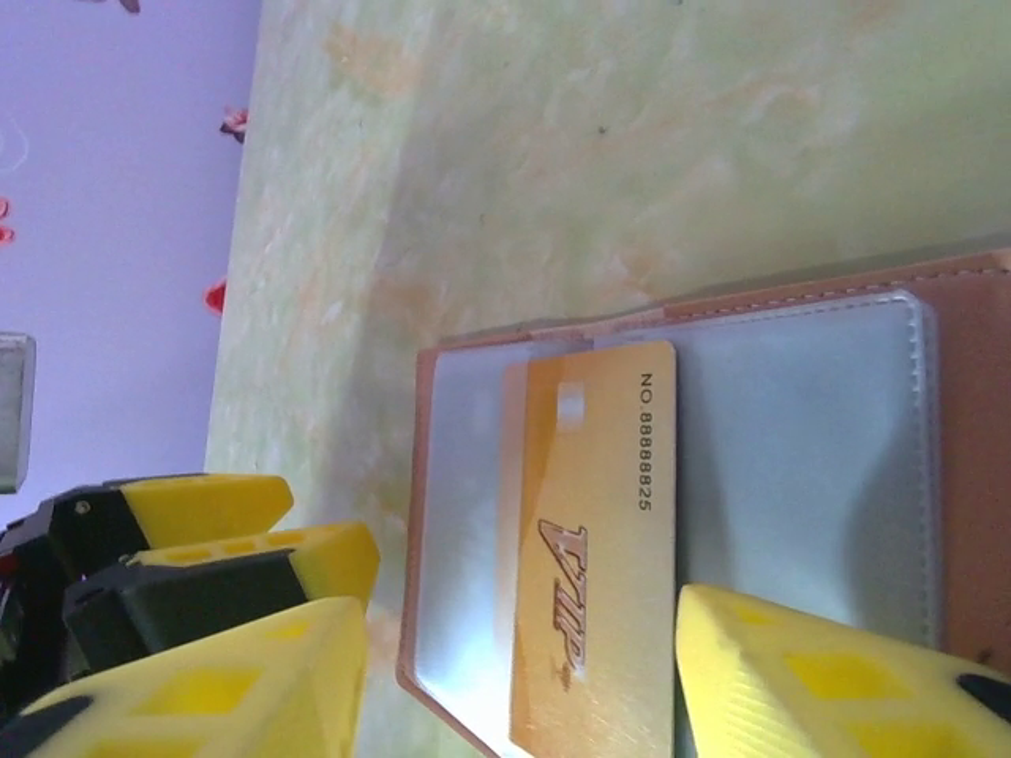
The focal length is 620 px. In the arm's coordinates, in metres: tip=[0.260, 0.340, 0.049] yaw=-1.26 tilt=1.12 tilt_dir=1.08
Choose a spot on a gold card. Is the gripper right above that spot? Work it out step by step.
Gold card: at (593, 521)
Where the gripper would land: (625, 610)
Gap right in the picture ≈ -0.006 m
Gap up in the picture ≈ 0.014 m
Picture right, in the arm's axes = (cos(yaw), sin(yaw)) = (cos(-1.26), sin(-1.26)) = (0.306, -0.952)
Picture up, in the arm's axes = (-sin(yaw), cos(yaw)) = (0.952, 0.306)
Move = gap right × picture right + gap up × picture up = -0.006 × (0.306, -0.952) + 0.014 × (0.952, 0.306) = (0.011, 0.010) m
Goal = tip + move = (0.260, 0.340) + (0.011, 0.010) = (0.271, 0.350) m
Distance to move = √(0.011² + 0.010²) = 0.015 m
Lined up (within 0.02 m)? 0.015 < 0.02, so yes
